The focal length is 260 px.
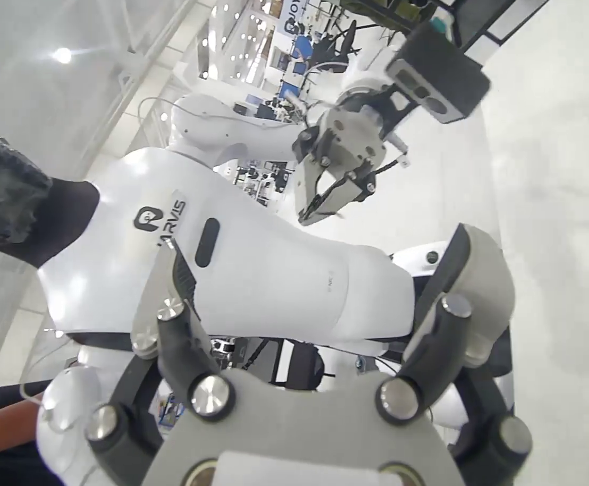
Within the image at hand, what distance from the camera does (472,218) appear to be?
1.103 m

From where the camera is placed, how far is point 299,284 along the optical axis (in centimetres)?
43.2

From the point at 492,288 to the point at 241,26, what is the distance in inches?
265.50

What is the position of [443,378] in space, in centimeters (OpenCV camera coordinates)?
(3.8, 3.5, 6.5)

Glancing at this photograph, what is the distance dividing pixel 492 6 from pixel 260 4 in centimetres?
593.4

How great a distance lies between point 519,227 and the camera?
0.340 metres

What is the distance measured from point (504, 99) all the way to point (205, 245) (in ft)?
1.789

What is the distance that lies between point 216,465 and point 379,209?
1.931 metres

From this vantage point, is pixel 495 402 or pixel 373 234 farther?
pixel 373 234

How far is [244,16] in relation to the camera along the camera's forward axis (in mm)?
4842

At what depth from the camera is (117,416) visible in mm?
68

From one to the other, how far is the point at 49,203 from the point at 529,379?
0.637 m

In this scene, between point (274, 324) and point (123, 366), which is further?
point (274, 324)

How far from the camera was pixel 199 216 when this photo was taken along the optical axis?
34.2cm

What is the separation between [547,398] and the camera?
26.5cm

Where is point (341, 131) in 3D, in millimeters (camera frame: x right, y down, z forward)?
(45, -102, 224)

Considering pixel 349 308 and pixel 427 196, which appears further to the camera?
pixel 427 196

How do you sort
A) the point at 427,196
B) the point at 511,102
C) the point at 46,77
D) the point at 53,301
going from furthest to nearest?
the point at 46,77, the point at 427,196, the point at 511,102, the point at 53,301

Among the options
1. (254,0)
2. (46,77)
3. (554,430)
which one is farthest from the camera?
(254,0)

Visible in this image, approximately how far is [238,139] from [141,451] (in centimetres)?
51.1

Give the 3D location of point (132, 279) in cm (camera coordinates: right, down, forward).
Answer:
(-19.1, 4.4, 30.3)

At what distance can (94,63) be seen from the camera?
122.42 inches

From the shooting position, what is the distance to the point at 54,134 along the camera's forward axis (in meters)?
2.986
